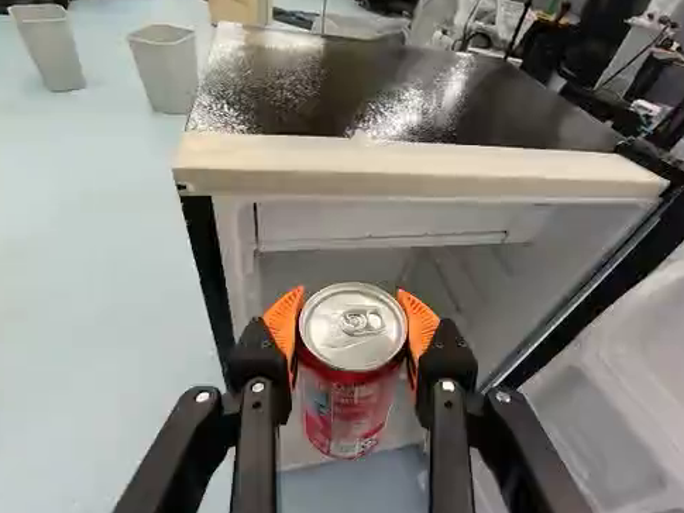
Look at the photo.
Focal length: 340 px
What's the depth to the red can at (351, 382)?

Approximately 15.8 cm.

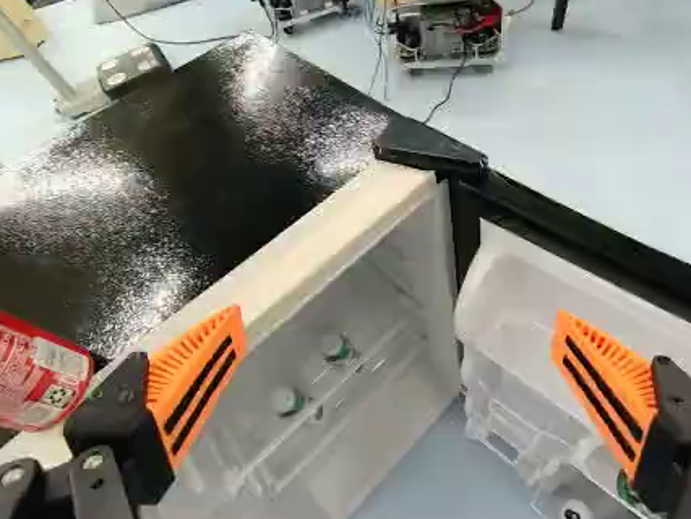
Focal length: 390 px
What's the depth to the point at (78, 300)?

Approximately 34.8 cm.

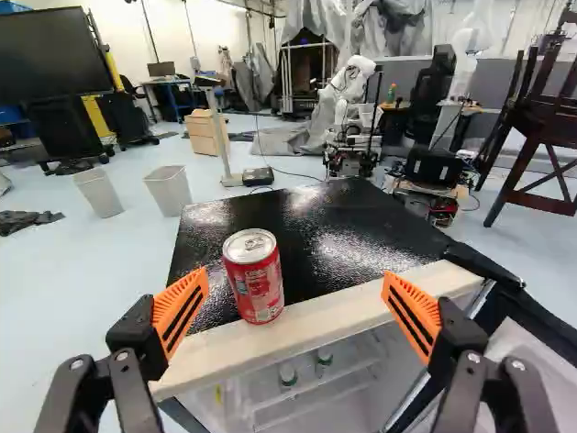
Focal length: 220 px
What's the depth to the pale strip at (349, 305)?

Approximately 27.2 cm.

